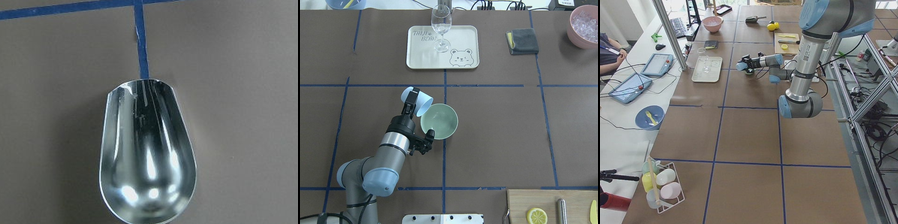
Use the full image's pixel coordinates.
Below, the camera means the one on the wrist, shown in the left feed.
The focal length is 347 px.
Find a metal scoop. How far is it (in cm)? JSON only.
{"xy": [147, 163], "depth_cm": 35.7}
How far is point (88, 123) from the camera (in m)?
0.389
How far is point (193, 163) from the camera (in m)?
0.350
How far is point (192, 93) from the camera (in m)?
0.387
